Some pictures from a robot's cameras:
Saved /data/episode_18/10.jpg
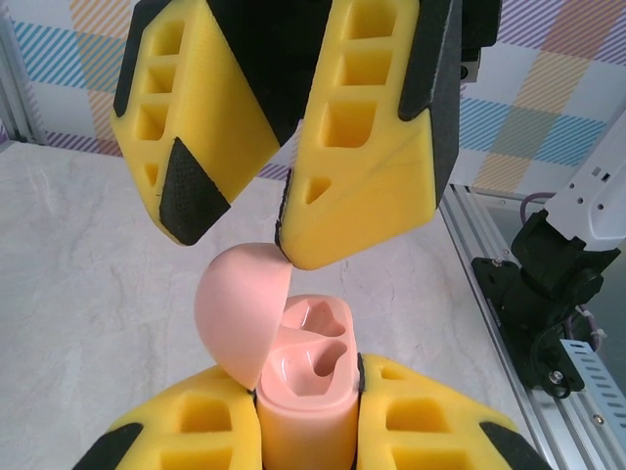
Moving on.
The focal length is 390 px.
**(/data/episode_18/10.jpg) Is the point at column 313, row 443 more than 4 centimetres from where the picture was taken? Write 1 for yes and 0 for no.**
1

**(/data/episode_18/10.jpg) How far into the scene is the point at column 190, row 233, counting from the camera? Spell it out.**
Ten centimetres.

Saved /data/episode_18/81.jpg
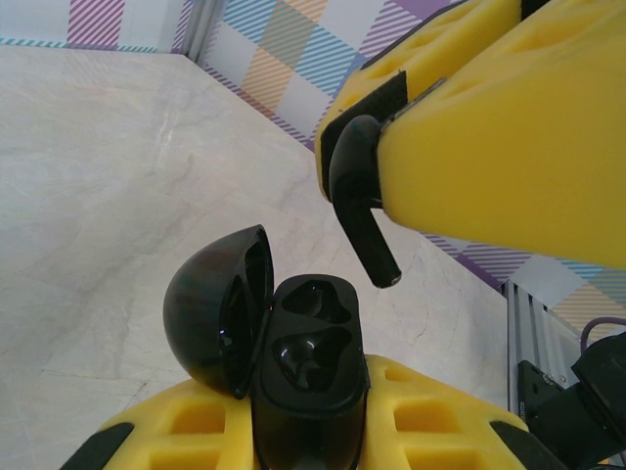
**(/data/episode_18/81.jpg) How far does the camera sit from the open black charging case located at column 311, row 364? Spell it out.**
Eight centimetres.

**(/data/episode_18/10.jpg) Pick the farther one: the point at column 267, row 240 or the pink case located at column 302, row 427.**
The point at column 267, row 240.

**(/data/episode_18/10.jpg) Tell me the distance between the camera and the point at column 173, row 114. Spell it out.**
Nine centimetres.

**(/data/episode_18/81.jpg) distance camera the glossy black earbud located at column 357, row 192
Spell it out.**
Six centimetres.

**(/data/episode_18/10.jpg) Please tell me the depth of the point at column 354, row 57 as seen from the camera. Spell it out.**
Eight centimetres.

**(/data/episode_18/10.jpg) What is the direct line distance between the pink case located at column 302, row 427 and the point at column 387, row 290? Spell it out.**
Forty-four centimetres.

